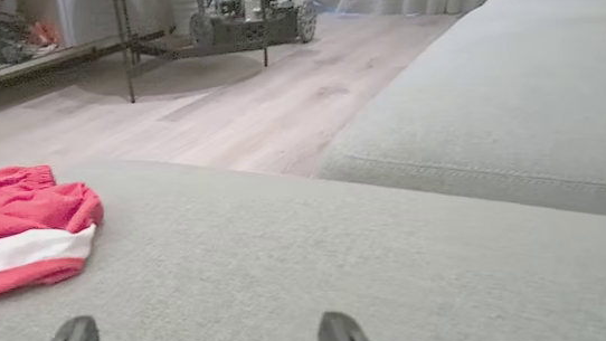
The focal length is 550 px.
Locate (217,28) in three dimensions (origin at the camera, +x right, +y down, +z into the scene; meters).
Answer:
(-0.452, -0.724, 3.023)

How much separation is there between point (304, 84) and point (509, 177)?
1.802 meters

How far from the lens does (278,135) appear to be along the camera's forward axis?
70.29 inches

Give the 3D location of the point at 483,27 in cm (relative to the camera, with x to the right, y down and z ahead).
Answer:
(33.1, -26.0, 119.3)

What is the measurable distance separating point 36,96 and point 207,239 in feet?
7.808

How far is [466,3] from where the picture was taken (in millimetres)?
3733

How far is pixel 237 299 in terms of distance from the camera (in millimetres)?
309

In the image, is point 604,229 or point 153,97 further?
point 153,97

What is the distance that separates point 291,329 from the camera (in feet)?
0.923

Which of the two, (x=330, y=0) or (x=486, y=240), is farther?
(x=330, y=0)

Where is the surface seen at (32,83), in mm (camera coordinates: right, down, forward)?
(-1339, -450, 2703)

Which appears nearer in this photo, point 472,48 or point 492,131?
point 492,131

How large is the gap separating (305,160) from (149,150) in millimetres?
498

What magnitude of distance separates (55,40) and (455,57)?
2152 millimetres

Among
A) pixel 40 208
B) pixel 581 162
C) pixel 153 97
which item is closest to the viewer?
pixel 40 208

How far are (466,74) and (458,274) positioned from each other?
54.5 centimetres

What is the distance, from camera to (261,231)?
38.9 centimetres

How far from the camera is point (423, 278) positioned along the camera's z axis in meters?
0.323

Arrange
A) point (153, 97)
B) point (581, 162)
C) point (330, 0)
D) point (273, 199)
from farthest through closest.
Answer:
point (330, 0), point (153, 97), point (581, 162), point (273, 199)

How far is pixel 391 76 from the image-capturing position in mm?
2423

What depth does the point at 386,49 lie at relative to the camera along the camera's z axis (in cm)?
287.9

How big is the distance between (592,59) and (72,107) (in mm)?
1906

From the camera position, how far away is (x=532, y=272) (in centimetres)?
33.1
